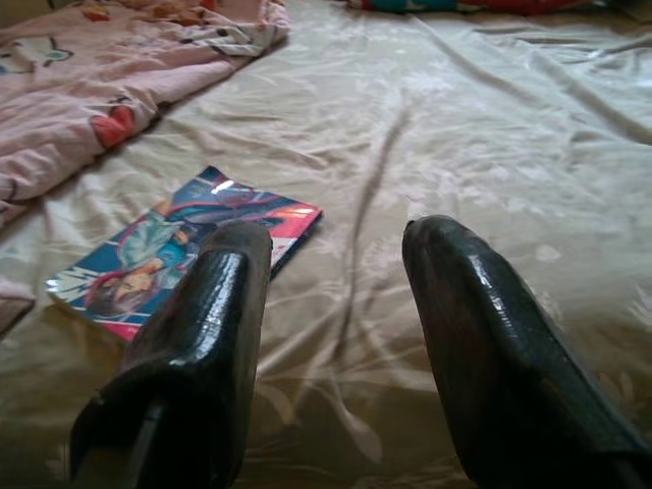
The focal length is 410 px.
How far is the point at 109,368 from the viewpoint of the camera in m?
0.310

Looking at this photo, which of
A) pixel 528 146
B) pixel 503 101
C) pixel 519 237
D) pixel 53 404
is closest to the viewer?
pixel 53 404

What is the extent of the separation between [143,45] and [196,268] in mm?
933

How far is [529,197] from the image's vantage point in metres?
0.449

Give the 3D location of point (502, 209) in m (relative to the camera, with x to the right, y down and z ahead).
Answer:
(0.193, -0.033, 0.433)

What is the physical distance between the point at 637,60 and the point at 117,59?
98.6cm

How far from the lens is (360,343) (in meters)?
0.323

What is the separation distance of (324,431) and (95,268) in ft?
0.776

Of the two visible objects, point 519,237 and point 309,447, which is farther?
point 519,237

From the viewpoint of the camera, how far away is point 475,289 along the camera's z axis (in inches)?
2.60

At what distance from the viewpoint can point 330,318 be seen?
1.092 ft

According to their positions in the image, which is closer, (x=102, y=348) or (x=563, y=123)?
(x=102, y=348)

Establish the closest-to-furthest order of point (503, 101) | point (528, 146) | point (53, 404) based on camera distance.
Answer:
point (53, 404) → point (528, 146) → point (503, 101)

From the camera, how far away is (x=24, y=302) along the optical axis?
337 millimetres

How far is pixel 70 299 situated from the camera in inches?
12.94

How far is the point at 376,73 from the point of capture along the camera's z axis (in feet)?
2.473

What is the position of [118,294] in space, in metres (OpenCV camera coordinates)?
(-0.167, 0.045, 0.335)

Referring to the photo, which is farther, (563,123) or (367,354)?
(563,123)

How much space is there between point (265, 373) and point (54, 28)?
0.989m

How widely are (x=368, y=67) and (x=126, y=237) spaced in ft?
1.903

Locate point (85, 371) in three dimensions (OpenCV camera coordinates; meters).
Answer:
(-0.180, 0.100, 0.310)

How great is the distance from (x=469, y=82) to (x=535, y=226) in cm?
40.5

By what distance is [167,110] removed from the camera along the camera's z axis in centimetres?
62.4
